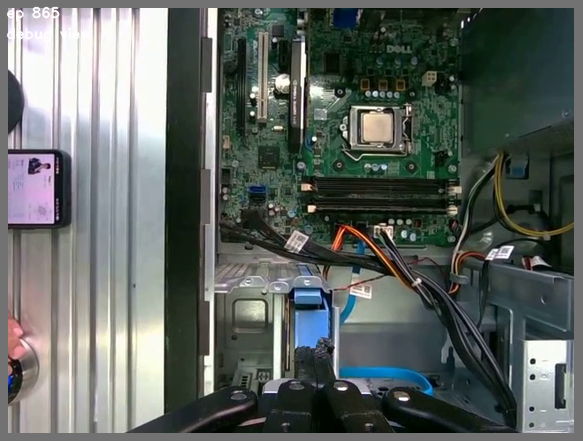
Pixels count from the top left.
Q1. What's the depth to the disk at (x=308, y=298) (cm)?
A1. around 21.0 centimeters

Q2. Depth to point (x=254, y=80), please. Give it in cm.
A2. around 34.7 centimeters

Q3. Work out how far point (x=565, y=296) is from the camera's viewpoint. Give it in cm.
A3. around 22.5 centimeters

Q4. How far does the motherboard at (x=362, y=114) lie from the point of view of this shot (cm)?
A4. around 35.1 centimeters

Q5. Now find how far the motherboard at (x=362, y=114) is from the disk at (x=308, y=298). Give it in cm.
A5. around 21.8 centimeters

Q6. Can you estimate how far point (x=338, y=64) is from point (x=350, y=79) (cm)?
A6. around 1.9 centimeters

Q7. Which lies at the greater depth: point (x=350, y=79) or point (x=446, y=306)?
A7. point (x=350, y=79)

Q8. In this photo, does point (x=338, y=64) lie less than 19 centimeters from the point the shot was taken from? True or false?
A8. false

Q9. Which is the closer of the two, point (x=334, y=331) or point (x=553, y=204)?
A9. point (x=334, y=331)

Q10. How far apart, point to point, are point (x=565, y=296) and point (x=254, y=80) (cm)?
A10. around 31.1 centimeters

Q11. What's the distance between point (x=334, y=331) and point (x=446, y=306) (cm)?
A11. around 11.9 centimeters

